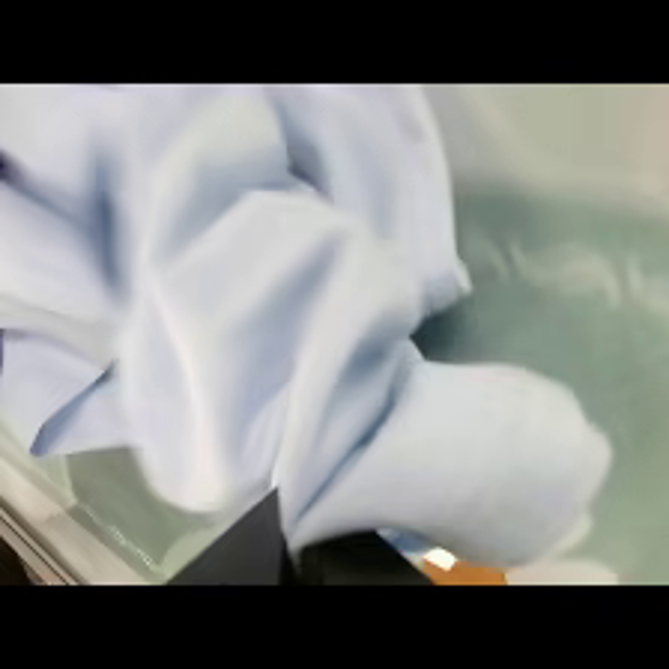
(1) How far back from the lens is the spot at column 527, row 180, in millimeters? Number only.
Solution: 215
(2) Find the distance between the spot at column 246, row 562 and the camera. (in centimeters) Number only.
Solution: 13.9
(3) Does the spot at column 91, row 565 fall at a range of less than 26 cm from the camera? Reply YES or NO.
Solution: NO
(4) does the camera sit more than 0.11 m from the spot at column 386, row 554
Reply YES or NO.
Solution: YES
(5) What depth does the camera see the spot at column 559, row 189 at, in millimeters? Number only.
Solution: 208
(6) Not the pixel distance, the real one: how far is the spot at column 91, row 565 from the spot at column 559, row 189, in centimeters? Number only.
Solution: 47.2
